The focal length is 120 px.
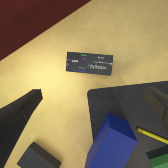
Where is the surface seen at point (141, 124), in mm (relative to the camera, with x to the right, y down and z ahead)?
(136, 95, 270)

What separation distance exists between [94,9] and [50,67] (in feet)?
0.559

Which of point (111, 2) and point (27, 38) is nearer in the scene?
point (111, 2)

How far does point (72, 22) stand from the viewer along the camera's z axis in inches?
10.92

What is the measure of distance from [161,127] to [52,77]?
0.286 metres

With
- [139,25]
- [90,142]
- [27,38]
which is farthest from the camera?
[27,38]

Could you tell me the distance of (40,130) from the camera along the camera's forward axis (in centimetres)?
31.7

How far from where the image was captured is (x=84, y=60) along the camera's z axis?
22.7 centimetres

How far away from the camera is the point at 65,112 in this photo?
30.0cm

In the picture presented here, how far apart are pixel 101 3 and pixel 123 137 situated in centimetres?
28.3

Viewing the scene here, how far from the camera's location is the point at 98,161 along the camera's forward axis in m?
0.210

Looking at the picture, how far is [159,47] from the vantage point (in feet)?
0.818

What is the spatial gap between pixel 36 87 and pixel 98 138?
194 millimetres

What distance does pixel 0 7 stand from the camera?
0.353m

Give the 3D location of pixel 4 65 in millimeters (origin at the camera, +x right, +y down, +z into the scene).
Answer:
(-205, -49, 317)

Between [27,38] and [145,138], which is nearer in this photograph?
[145,138]

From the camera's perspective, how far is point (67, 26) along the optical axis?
0.281 metres

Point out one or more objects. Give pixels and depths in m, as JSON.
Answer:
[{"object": "pencil", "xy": [156, 137], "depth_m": 0.260}, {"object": "box", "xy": [89, 63], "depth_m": 0.226}, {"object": "block", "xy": [111, 144], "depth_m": 0.204}]
